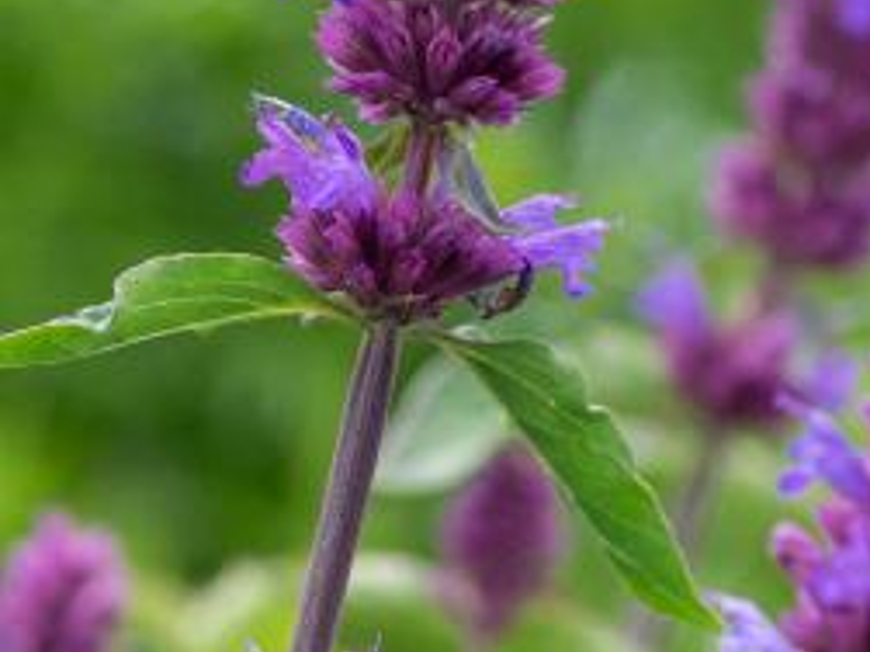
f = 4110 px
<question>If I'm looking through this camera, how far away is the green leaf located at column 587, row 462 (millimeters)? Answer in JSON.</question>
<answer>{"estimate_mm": 401}</answer>
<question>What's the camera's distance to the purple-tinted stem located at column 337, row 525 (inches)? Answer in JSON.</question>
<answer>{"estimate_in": 15.6}</answer>
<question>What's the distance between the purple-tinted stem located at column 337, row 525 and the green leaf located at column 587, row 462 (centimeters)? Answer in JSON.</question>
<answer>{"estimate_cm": 2.5}</answer>
